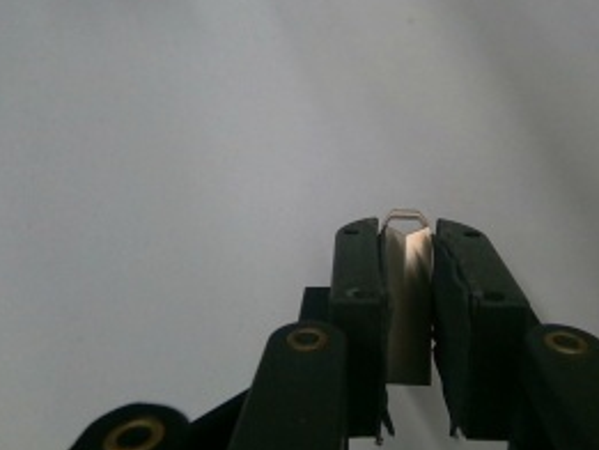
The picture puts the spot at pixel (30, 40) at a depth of 17.7 cm.
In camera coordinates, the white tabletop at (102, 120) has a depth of 16.1 cm.
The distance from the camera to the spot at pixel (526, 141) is 13.7 cm.
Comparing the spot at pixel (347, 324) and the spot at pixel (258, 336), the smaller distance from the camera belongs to the spot at pixel (347, 324).
